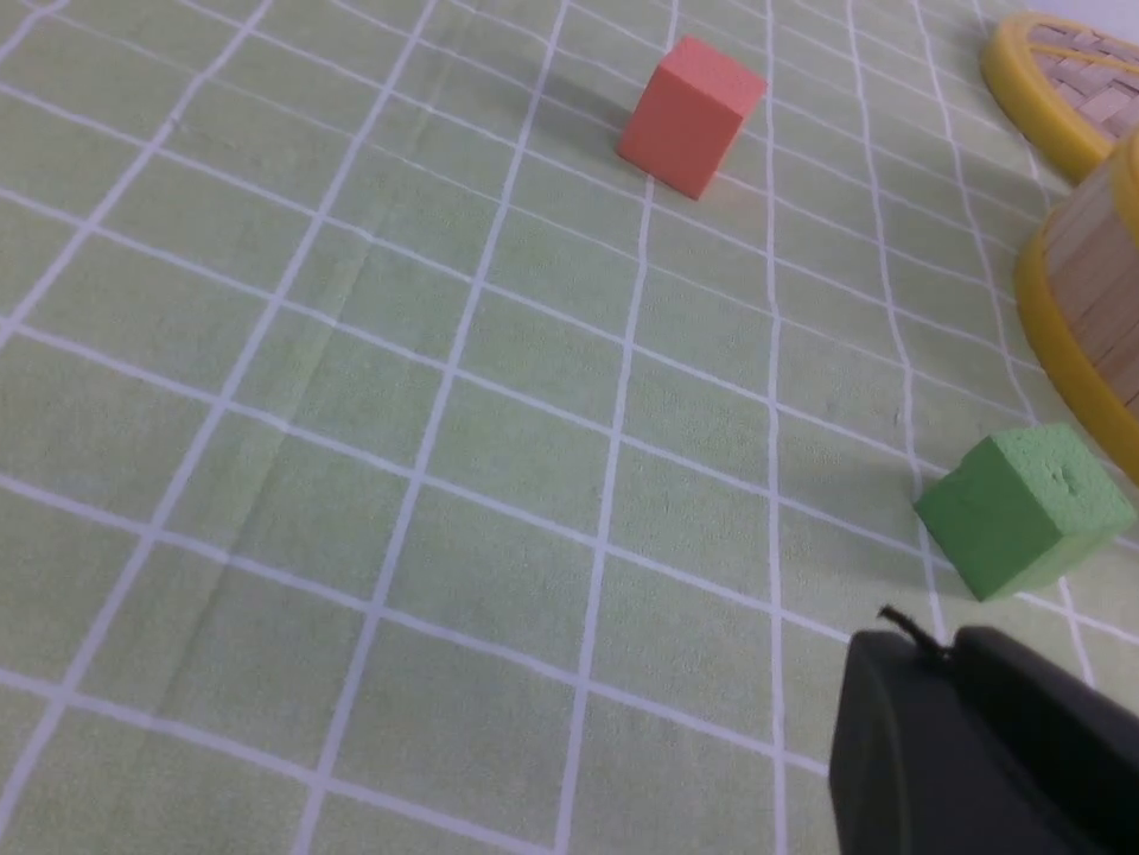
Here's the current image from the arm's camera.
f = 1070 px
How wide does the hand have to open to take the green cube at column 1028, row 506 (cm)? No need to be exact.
about 5 cm
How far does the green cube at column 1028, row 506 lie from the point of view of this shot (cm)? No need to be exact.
about 30 cm
